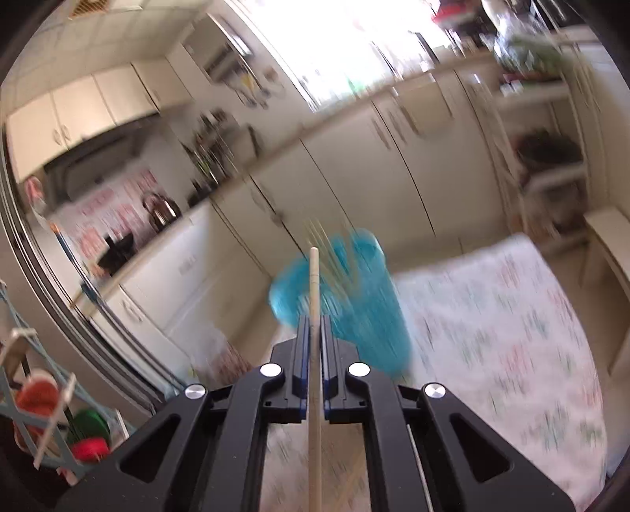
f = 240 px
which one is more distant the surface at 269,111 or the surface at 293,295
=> The surface at 269,111.
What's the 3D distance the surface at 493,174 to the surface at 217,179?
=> Around 71.0 inches.
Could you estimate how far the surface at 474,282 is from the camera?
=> Around 12.0 inches.
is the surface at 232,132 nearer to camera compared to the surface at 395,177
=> No.
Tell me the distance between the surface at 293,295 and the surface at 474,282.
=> Around 10.4 inches.
